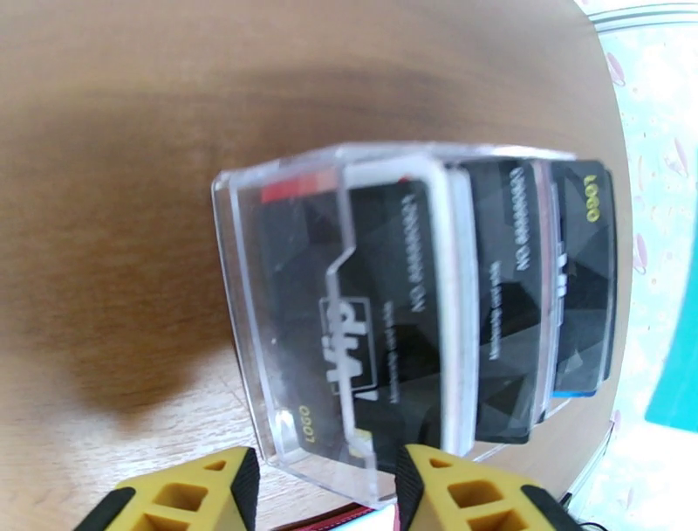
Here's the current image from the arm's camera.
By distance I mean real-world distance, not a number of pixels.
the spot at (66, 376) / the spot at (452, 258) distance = 11 centimetres.
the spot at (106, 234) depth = 9 centimetres.
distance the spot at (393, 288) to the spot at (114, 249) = 8 centimetres.
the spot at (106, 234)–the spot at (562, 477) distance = 48 centimetres.
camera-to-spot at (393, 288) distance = 8 centimetres.
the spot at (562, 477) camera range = 32 centimetres.
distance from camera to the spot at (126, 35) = 8 centimetres.
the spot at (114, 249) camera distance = 9 centimetres.
